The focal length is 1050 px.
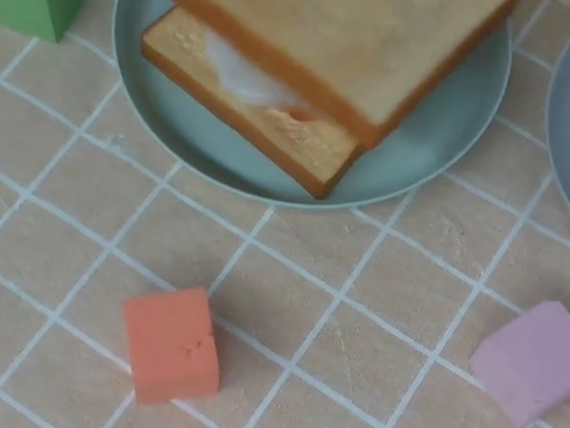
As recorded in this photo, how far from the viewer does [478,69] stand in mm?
514

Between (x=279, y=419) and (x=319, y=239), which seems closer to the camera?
(x=279, y=419)

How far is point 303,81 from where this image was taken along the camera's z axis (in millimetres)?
464

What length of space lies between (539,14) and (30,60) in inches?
9.92

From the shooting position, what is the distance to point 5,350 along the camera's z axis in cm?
44.6

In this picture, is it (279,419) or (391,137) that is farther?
(391,137)

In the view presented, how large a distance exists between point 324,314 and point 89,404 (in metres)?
0.109

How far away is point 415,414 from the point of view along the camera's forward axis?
17.57 inches

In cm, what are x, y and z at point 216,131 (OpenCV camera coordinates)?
(-3.2, -3.9, 49.8)

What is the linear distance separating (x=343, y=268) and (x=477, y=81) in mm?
116

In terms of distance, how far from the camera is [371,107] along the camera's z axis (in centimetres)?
45.4

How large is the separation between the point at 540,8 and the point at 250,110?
16.4cm

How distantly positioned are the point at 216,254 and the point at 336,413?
0.089m

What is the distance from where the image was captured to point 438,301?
1.540 feet

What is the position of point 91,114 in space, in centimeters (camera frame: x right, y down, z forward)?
(-9.2, -4.7, 49.9)

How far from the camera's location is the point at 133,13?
513 mm

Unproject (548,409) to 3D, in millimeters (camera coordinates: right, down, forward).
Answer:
(105, 78, 424)

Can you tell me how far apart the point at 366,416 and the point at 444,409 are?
3.4 cm

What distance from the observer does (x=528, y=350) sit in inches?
16.76

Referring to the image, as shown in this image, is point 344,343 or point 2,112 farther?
point 2,112

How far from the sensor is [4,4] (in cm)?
50.0
